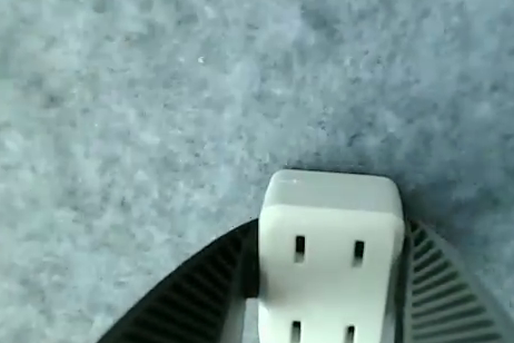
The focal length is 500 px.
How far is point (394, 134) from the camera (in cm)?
11.1
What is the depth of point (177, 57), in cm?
10.4
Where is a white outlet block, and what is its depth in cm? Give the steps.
Position in the image: (327, 287)
Endpoints: (260, 278), (388, 285)
Span in the image = sqrt((388 - 260)^2 + (285 - 278)^2) = 128 px
True span: about 2.8 cm
Depth = focal length * true span / span in the image = 500 * 2.8 / 128 = 10.9 cm
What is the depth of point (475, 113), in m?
0.108
